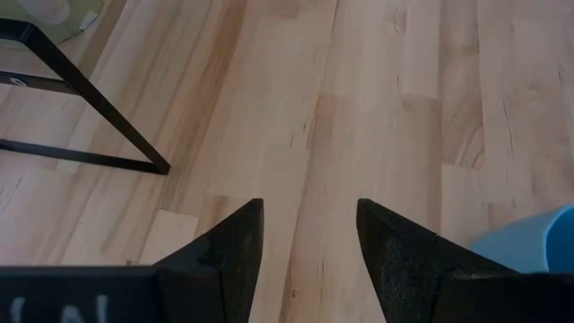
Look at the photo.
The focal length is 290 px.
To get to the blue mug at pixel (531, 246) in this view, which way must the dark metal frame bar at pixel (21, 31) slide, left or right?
right

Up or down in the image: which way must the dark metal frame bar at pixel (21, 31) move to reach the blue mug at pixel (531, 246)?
down

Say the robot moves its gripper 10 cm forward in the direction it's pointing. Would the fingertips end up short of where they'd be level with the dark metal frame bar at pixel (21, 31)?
No.

